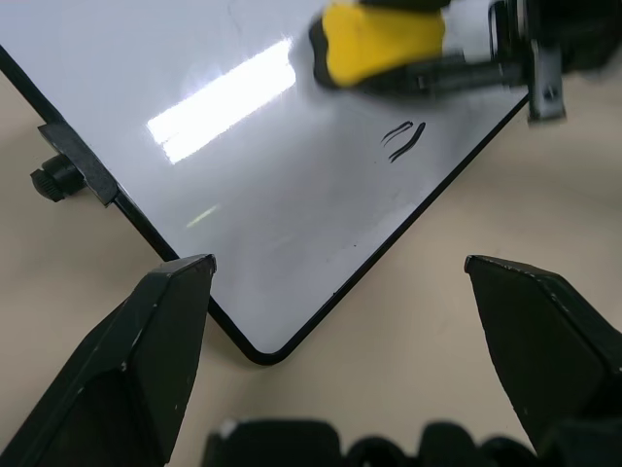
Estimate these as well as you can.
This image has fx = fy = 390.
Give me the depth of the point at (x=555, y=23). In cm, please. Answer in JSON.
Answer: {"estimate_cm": 16.1}
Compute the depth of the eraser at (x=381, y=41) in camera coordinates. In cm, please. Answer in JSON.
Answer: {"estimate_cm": 17.2}
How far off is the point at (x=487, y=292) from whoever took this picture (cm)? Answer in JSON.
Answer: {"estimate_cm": 9.6}
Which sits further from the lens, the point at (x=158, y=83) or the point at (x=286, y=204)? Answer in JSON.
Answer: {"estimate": "point at (x=286, y=204)"}
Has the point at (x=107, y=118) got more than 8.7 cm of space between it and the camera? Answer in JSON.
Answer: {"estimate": true}
